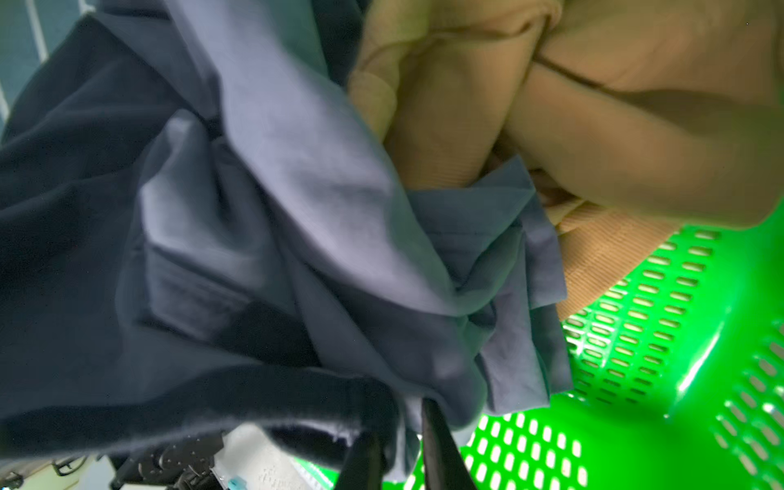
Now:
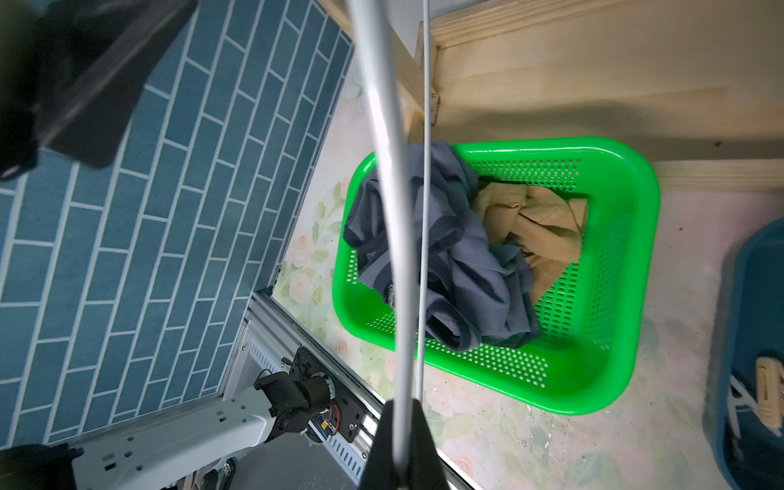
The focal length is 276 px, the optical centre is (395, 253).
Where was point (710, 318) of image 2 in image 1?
out of view
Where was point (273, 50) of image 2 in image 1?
out of view
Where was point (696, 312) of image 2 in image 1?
out of view
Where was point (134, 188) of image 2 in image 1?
out of view
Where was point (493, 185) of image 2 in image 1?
out of view
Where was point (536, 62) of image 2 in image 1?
out of view
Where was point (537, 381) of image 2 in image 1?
out of view
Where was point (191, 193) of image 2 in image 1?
out of view
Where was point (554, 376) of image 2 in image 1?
out of view
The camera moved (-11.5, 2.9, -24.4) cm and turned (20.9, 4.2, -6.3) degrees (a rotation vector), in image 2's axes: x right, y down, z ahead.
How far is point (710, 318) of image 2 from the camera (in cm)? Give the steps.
Same point in image 1: out of view, so can't triangulate
Depth ≈ 29.5 cm
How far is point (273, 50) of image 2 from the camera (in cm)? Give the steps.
Same point in image 1: out of view, so can't triangulate
Depth ≈ 52.9 cm
